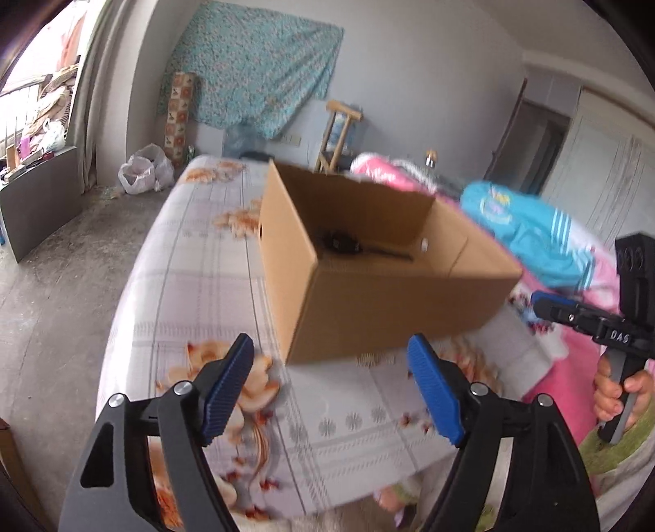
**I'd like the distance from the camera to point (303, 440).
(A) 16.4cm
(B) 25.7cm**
(A) 16.4cm

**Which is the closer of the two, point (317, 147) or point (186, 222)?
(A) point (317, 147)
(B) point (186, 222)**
(B) point (186, 222)

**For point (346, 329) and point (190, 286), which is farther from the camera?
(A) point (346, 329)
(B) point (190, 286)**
(B) point (190, 286)

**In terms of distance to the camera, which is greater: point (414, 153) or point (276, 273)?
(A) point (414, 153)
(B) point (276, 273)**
(A) point (414, 153)

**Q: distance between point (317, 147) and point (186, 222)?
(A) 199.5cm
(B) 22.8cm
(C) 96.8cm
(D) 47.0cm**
(A) 199.5cm

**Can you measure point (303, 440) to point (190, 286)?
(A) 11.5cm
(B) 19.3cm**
(B) 19.3cm

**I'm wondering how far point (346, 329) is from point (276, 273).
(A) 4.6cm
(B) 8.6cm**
(B) 8.6cm

